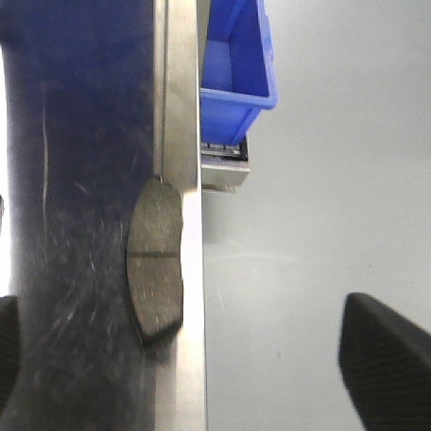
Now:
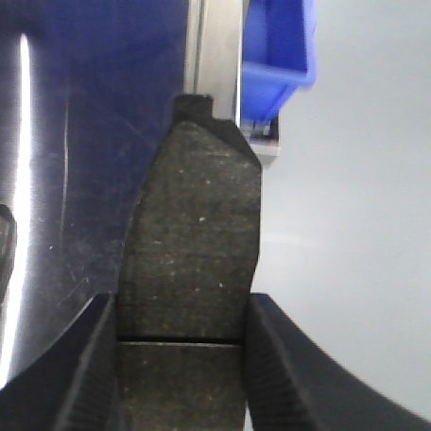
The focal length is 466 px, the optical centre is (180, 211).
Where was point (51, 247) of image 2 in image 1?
[34, 216]
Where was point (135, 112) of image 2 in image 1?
[107, 101]
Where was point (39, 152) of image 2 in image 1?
[18, 137]
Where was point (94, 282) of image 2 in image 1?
[74, 245]
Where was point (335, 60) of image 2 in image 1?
[296, 86]
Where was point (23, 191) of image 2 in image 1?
[7, 171]
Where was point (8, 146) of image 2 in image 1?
out of view
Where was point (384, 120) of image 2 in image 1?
[345, 139]
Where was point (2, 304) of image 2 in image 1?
out of view
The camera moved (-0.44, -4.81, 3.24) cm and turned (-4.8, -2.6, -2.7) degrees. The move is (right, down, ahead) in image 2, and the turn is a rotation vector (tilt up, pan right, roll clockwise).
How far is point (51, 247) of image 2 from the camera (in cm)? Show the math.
Same point in image 1: (34, 216)
Lens distortion: small
Corrected for the turn = (34, 216) rotated by (4.8, 2.6, 2.7) degrees = (57, 171)
Parallax in y = 171 - 247 = -76 px
Pixels from centre = 171 - 211 = -40 px
Depth = (focal length * move down - pixels from centre * move ahead) / parallax = (466 * (-4.81) - (-40) * 3.24) / (-76) = (-2241.46 - (-129.6)) / (-76) = -2111.86 / (-76) = 27.8 cm
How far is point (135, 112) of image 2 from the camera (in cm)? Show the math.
Same point in image 1: (107, 101)
Lens distortion: small
Corrected for the turn = (107, 101) rotated by (4.8, 2.6, 2.7) degrees = (133, 57)
Parallax in y = 57 - 112 = -55 px
Pixels from centre = 57 - 211 = -154 px
Depth = (focal length * move down - pixels from centre * move ahead) / parallax = (466 * (-4.81) - (-154) * 3.24) / (-55) = (-2241.46 - (-498.96)) / (-55) = -1742.5 / (-55) = 31.7 cm
